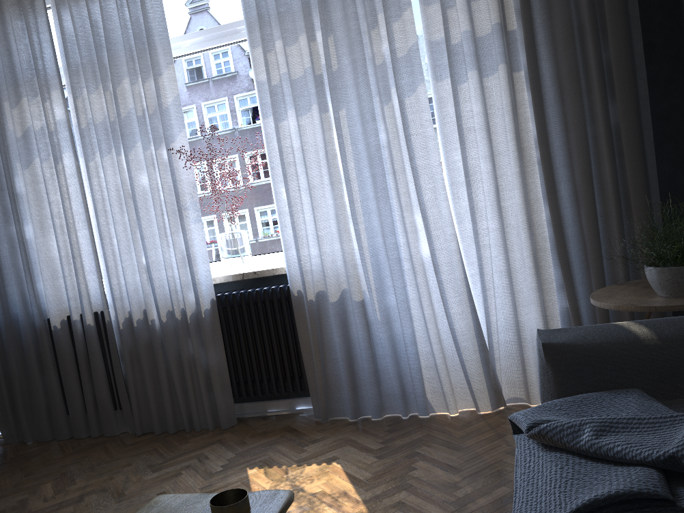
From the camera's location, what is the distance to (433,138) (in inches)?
116

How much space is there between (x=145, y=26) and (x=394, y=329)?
6.70 feet

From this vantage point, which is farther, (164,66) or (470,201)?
(164,66)

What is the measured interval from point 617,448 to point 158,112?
2.80 meters

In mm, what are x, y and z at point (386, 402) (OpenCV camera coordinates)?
(232, 759, 3124)

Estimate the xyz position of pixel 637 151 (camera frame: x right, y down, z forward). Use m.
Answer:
(1.32, -0.47, 2.71)

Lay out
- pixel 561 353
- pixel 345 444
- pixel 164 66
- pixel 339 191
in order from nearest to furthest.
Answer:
pixel 561 353
pixel 345 444
pixel 339 191
pixel 164 66

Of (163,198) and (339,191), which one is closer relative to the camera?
(339,191)

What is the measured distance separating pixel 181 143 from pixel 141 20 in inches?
27.0

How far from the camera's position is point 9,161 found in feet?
11.6

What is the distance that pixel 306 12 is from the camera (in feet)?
9.80

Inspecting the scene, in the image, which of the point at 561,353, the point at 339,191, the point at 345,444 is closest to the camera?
the point at 561,353

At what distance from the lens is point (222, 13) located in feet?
11.6

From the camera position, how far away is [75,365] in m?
3.59

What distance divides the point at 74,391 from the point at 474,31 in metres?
2.96

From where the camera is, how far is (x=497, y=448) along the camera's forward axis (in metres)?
2.51

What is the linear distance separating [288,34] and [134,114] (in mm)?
974

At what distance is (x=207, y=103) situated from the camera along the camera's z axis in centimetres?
362

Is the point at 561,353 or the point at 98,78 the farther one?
the point at 98,78

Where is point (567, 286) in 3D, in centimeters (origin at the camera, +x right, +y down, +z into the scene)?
(106, 14, 283)

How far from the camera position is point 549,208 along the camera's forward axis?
2.82 m

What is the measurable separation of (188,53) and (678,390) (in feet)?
10.2

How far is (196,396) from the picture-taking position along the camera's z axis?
3379 millimetres
